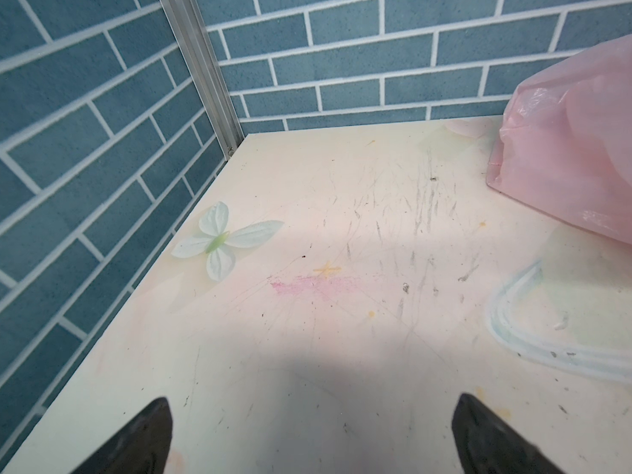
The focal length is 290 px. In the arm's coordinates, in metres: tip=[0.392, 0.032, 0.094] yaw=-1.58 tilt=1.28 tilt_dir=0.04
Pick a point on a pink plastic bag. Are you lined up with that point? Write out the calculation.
Pink plastic bag: pixel (621, 162)
Going straight down, the gripper lands at: (334, 471)
Error right in the picture: about 0.208 m
Error up in the picture: about 0.139 m
Picture right, in the arm's axes = (cos(yaw), sin(yaw)) = (cos(-1.58), sin(-1.58)) = (-0.009, -1.000)
Picture up, in the arm's axes = (-sin(yaw), cos(yaw)) = (1.000, -0.009)
Move = error right * picture right + error up * picture up = 0.208 * (-0.009, -1.000) + 0.139 * (1.000, -0.009) = (0.137, -0.209) m
New position = tip + move = (0.392, 0.032) + (0.137, -0.209) = (0.529, -0.177) m
Length of the move = sqrt(0.137^2 + (-0.209)^2) = 0.250 m
Lined up (within 0.02 m)? 0.250 >= 0.02, so no
